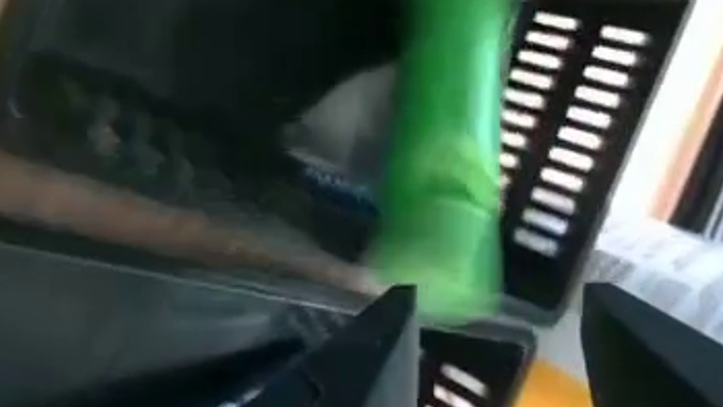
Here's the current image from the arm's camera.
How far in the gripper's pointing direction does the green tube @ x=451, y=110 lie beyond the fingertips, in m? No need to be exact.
0.06 meters or so.
